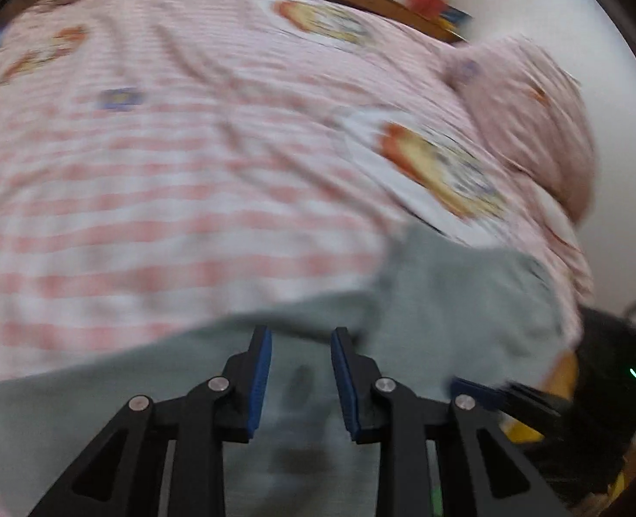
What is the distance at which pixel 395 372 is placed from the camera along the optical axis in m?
0.146

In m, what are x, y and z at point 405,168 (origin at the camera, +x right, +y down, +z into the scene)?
(0.105, -0.106, 0.293)

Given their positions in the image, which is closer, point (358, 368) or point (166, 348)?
point (358, 368)

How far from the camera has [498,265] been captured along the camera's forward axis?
0.242 m

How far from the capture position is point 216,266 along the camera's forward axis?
0.148 meters

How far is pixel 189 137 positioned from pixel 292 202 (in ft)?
0.390

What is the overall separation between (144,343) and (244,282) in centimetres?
6.9

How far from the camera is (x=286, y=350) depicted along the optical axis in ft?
0.460

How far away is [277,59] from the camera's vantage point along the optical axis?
33.9cm

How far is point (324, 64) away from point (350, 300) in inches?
17.34

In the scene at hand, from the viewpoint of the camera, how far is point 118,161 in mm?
163

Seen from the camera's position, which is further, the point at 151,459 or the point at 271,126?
the point at 271,126

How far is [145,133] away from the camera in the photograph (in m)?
0.188

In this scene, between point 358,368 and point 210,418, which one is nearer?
point 210,418

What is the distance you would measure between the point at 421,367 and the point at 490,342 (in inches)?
4.07

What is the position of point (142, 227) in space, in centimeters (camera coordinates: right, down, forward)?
(-11.2, -2.1, 14.3)

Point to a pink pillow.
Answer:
(527, 112)

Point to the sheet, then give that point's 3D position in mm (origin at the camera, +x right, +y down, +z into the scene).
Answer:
[180, 165], at (-110, -77, 185)

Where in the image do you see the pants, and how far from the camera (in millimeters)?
[462,299], 198 millimeters

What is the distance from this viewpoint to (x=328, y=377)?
5.47 inches
